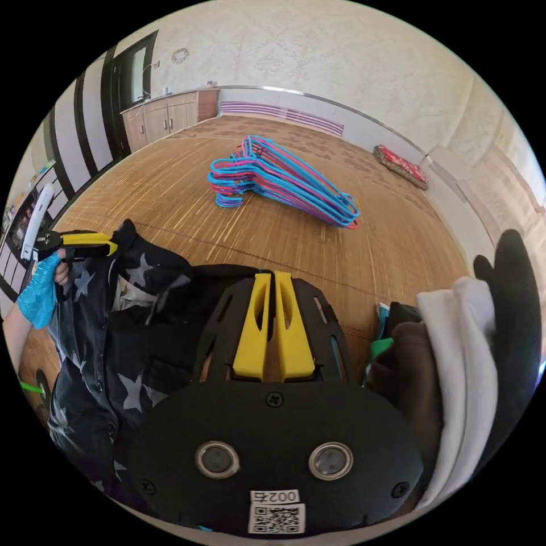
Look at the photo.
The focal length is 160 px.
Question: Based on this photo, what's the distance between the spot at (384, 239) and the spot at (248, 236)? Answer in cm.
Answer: 58.6 cm

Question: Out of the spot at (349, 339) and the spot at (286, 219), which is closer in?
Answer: The spot at (349, 339)

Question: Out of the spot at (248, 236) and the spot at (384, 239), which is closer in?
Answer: The spot at (248, 236)

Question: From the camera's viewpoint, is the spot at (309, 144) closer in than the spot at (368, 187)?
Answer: No

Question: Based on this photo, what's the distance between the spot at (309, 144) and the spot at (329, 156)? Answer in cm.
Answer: 25.8 cm

